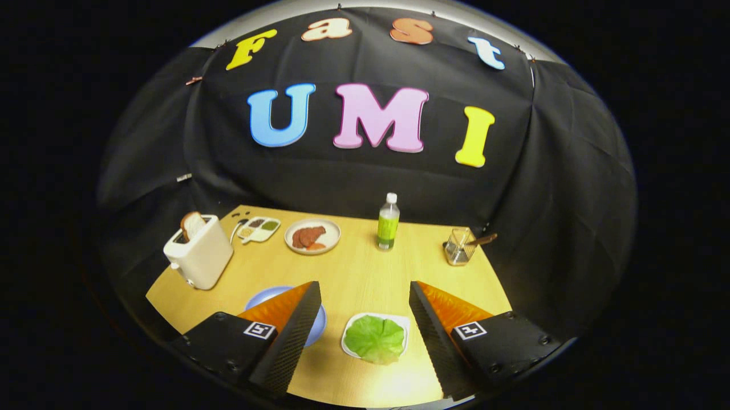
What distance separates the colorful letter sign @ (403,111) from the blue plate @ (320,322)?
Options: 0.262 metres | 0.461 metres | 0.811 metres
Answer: 0.811 metres
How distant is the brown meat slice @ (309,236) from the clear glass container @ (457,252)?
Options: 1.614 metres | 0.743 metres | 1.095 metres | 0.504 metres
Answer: 0.504 metres
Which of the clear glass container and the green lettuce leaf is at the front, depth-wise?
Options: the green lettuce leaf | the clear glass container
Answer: the green lettuce leaf
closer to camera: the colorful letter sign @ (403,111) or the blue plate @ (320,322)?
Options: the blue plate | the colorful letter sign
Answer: the blue plate
